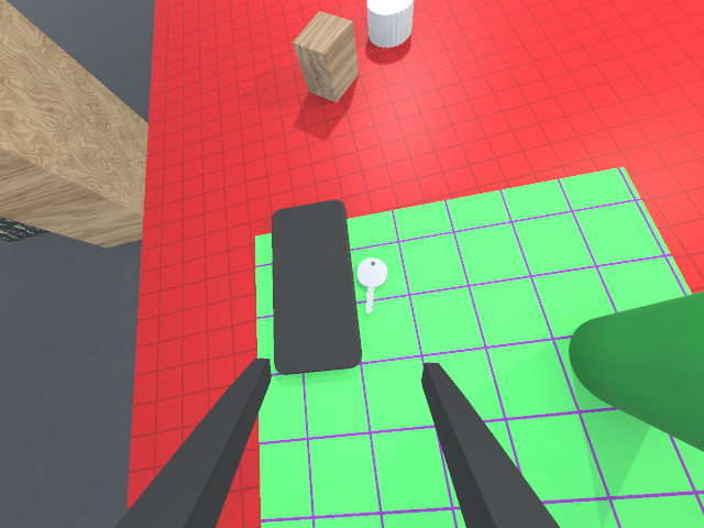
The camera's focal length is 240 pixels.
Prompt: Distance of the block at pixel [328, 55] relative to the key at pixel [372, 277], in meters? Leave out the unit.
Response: 0.209

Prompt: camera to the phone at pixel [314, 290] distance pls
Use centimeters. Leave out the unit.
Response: 20.5

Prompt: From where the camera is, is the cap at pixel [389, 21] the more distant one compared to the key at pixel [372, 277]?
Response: Yes

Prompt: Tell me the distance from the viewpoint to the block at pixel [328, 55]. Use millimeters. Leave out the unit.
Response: 224

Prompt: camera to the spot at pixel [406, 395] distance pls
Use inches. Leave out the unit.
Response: 7.1

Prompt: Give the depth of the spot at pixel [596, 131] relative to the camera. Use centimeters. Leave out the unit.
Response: 21.7

